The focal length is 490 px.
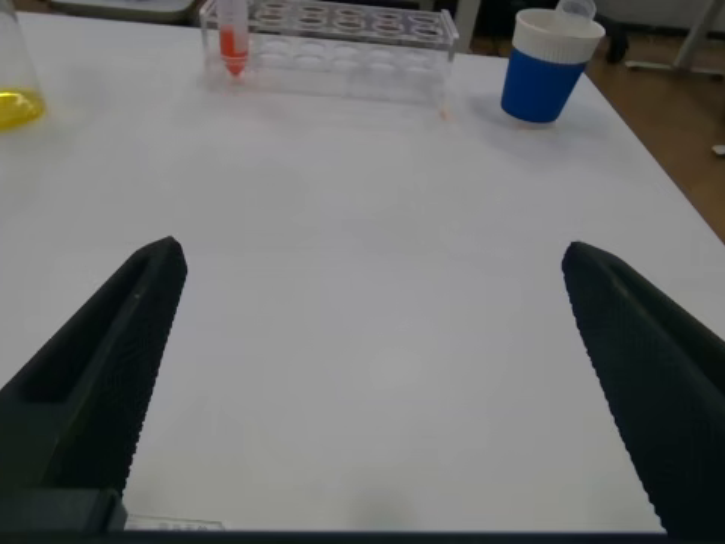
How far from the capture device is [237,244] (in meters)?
0.327

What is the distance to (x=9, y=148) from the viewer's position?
1.239 feet

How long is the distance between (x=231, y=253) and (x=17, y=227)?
14.5 cm

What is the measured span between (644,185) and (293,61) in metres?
0.342

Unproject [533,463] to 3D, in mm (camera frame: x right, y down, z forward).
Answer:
(83, 92, 239)

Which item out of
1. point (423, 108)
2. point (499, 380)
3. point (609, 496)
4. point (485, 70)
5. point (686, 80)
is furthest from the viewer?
point (686, 80)

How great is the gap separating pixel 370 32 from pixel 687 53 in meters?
2.987

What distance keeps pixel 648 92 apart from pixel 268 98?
2.652m

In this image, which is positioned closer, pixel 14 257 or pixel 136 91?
pixel 14 257

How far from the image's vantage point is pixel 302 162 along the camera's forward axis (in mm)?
409

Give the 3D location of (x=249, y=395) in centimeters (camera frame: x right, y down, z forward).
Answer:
(-5.7, 6.3, 24.6)

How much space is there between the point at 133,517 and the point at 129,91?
1.353 feet

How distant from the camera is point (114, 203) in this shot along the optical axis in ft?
1.129

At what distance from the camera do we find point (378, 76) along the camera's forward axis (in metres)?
0.494

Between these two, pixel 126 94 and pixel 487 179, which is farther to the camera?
pixel 126 94

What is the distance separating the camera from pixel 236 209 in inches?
13.93

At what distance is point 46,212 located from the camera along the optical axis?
0.329 meters

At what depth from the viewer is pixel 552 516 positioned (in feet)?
0.728

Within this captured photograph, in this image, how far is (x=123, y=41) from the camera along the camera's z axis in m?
0.558

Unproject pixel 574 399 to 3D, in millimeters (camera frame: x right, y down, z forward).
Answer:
(114, 69, 269)

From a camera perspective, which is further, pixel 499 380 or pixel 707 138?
pixel 707 138

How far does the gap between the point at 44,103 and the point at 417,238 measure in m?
0.353

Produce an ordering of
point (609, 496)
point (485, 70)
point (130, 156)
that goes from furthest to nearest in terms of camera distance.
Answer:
point (485, 70), point (130, 156), point (609, 496)
